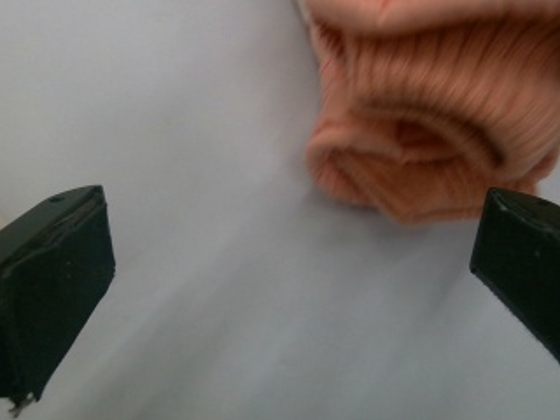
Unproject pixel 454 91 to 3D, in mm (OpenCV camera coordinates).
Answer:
(47, -32, 105)

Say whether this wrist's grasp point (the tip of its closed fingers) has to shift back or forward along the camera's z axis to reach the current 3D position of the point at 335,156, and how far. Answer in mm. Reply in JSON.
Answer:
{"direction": "forward", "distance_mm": 33}

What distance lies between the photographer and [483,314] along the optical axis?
0.154m

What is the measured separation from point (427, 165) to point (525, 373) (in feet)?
0.292

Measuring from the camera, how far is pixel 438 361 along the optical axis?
0.473 feet

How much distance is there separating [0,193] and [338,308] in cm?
14.1

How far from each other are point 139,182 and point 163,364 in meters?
0.073

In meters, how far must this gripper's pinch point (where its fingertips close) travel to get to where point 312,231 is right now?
0.054

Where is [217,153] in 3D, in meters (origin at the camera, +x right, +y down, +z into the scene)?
(-0.028, -0.025, 0.168)

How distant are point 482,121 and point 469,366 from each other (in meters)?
0.093

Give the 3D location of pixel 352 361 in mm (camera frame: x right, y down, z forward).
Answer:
(27, 56, 140)

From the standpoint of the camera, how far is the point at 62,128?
162mm

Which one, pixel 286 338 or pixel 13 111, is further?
pixel 13 111

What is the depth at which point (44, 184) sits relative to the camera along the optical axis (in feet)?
0.498

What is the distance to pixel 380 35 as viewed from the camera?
0.105 meters

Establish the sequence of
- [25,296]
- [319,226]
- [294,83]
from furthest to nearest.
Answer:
1. [294,83]
2. [319,226]
3. [25,296]

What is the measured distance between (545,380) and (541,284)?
4.10 inches

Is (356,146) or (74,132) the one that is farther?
(74,132)

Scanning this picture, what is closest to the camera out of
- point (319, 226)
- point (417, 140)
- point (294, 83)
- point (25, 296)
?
point (25, 296)

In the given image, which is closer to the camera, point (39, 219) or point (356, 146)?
point (39, 219)

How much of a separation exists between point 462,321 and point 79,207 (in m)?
0.143

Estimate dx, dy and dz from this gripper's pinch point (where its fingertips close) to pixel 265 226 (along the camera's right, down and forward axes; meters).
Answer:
(-0.007, 0.011, 0.049)

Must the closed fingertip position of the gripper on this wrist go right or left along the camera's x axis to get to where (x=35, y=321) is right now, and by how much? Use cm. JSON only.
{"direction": "left", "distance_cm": 4.1}

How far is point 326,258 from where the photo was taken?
155 millimetres

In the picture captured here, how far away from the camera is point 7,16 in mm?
183

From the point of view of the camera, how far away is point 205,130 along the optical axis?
6.75 inches

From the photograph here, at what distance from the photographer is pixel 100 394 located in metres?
0.125
